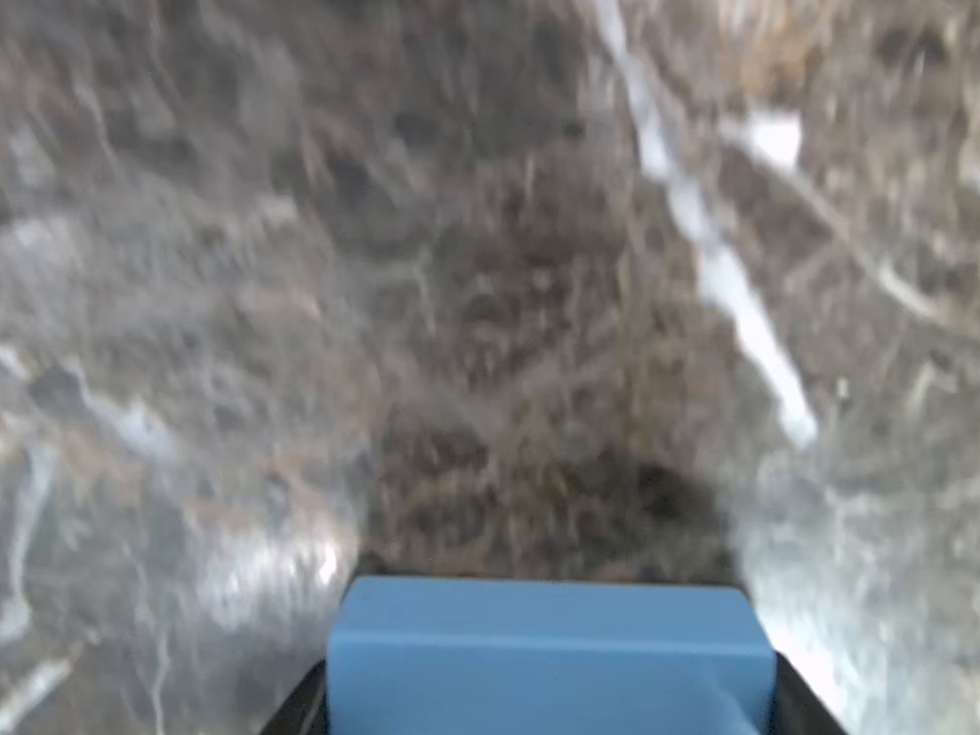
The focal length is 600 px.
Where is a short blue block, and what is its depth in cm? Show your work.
Location: (520, 704)
Edge pixels: (328, 699), (768, 711)
Size in pixels = sqrt((768 - 328)^2 + (711 - 699)^2) = 440 px
Physical size: about 5.9 cm
Distance = focal length * physical size / size in pixels = 600 * 5.9 / 440 = 8.0 cm
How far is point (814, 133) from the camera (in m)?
0.083
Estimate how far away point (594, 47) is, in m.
0.081
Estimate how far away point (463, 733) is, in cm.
8.1
